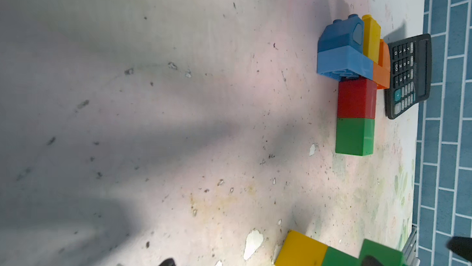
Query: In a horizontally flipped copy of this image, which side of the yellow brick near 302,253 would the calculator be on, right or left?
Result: Left.
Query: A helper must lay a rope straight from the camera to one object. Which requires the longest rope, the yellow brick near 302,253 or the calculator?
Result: The calculator.
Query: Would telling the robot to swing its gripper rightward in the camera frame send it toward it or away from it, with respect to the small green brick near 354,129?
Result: Toward it.
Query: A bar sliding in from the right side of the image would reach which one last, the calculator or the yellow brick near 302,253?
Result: The yellow brick.
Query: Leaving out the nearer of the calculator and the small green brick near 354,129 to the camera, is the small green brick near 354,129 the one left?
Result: No.
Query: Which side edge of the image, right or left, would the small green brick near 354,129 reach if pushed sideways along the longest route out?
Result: Left.
